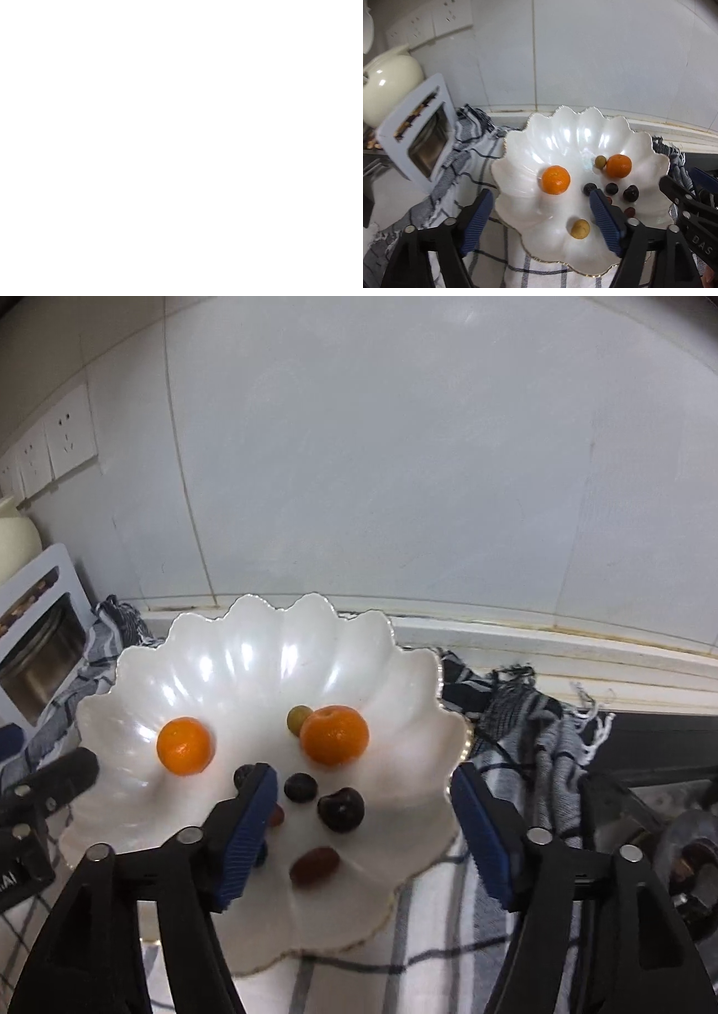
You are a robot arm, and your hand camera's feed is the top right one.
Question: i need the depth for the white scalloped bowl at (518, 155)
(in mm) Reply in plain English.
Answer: Looking through the camera, the white scalloped bowl at (518, 155) is about 242 millimetres away.

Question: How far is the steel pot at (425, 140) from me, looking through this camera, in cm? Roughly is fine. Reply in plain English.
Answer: From the viewpoint of this photo, the steel pot at (425, 140) is 23 centimetres away.

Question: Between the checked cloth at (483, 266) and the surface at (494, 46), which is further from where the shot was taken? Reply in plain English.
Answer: Of the surface at (494, 46) and the checked cloth at (483, 266), the more remote from the camera is the surface at (494, 46).

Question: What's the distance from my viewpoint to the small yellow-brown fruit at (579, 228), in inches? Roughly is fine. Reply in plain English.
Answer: In this image, the depth of the small yellow-brown fruit at (579, 228) is roughly 7 inches.

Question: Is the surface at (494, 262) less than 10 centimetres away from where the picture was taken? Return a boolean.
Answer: False

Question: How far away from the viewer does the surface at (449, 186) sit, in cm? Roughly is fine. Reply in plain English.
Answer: In this image, the depth of the surface at (449, 186) is roughly 24 centimetres.

